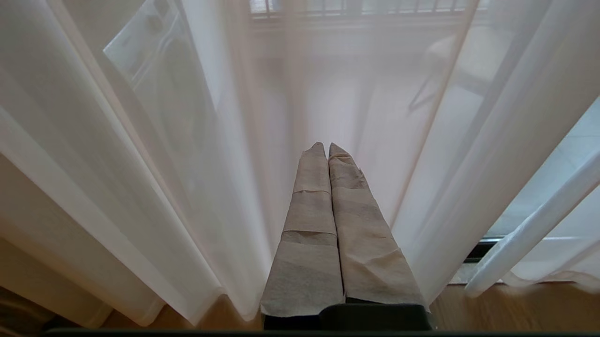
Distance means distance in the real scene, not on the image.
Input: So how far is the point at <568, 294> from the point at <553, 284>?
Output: 47 millimetres
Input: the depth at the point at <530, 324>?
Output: 1022 millimetres
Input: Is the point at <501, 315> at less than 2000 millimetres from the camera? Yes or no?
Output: yes
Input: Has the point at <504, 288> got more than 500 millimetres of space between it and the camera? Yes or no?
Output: yes
